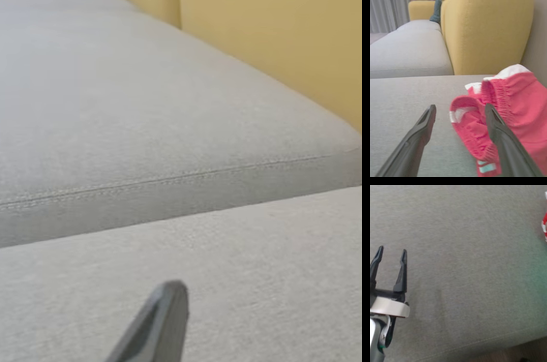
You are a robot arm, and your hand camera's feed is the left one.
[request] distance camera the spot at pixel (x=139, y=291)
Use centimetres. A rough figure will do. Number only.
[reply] 28
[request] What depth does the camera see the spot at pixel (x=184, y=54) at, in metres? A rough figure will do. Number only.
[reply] 0.93
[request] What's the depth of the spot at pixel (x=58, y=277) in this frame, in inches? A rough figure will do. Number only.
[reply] 12
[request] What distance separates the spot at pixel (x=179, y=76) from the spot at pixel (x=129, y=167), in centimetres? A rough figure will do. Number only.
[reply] 27
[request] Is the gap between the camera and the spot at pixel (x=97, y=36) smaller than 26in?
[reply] No.
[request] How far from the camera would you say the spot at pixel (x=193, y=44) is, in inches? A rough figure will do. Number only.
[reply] 42
